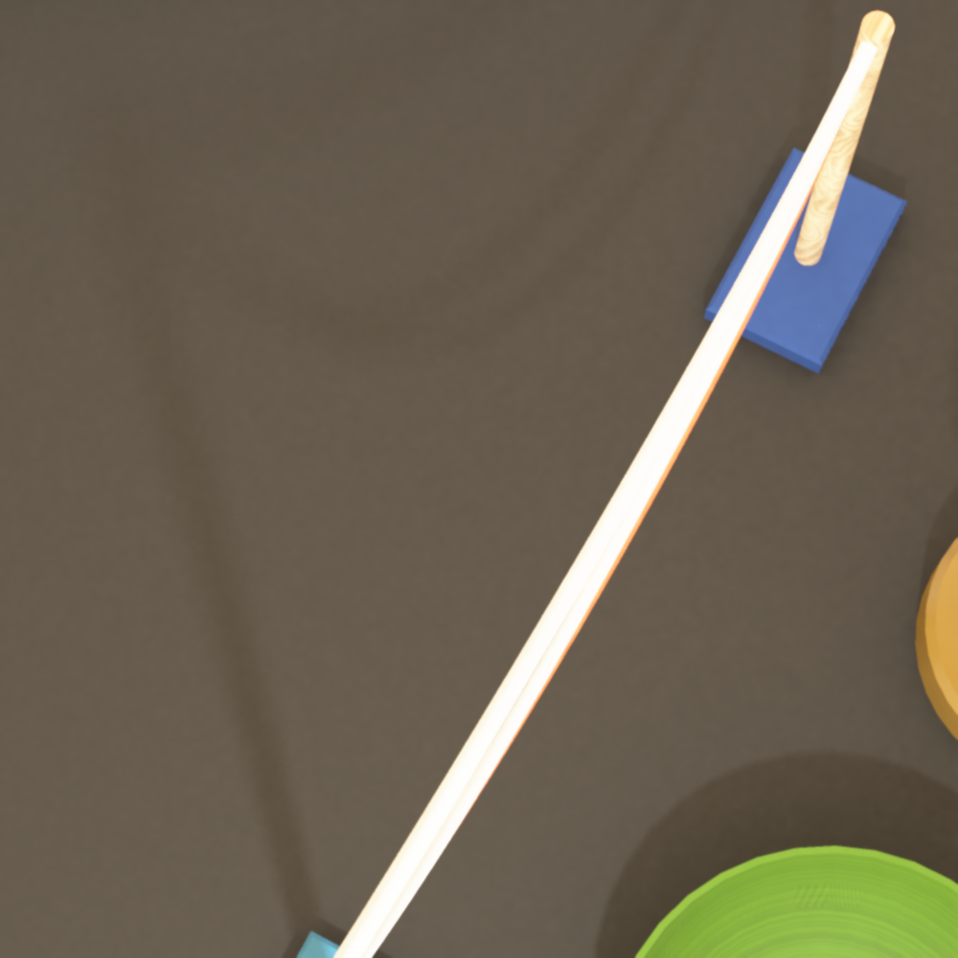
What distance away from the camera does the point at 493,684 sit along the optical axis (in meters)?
1.131

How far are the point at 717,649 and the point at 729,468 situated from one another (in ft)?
0.290

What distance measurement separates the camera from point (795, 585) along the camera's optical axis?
3.755 feet

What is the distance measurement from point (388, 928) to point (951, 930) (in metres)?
0.336

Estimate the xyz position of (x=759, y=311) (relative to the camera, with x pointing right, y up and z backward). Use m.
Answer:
(0.134, 0.080, -1.171)

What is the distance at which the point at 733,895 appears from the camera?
3.479 feet

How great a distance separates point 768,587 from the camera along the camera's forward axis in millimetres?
1144

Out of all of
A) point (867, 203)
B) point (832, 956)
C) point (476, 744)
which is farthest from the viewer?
point (867, 203)

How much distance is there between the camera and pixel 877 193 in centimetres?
118.9

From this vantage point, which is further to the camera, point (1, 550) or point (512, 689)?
point (1, 550)

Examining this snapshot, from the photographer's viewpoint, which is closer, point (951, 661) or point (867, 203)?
point (951, 661)

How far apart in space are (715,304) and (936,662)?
8.03 inches

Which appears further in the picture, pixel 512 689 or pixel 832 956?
pixel 832 956

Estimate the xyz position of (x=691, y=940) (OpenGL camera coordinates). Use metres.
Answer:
(0.092, -0.201, -1.062)

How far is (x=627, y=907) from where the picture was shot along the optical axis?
109.9 centimetres

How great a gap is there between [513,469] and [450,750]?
0.139 meters

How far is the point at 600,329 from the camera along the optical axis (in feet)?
3.886

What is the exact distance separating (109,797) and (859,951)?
34.5 cm

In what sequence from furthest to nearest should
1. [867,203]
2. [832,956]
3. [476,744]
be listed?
1. [867,203]
2. [832,956]
3. [476,744]

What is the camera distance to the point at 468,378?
3.862ft

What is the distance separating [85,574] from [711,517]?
29.6 centimetres

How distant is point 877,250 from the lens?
46.46 inches

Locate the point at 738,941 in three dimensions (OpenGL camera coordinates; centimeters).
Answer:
(11.4, -20.4, -107.5)
